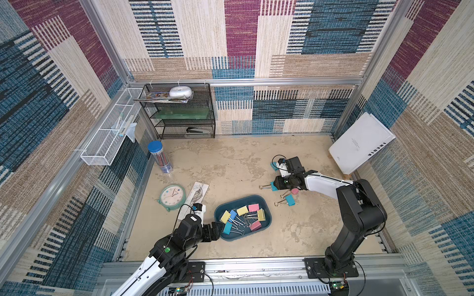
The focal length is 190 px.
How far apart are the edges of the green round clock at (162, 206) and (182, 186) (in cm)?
13.0
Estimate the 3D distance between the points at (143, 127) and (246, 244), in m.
0.878
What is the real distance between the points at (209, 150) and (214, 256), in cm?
59.4
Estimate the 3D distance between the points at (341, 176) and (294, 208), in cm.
33.0
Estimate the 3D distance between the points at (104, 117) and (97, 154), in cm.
16.1
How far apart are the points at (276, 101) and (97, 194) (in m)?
0.967
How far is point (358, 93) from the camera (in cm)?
100.0
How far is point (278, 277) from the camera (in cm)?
74.1
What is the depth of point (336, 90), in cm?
102.9
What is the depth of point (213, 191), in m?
0.982
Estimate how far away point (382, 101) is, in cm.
86.2
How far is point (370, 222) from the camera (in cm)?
48.5
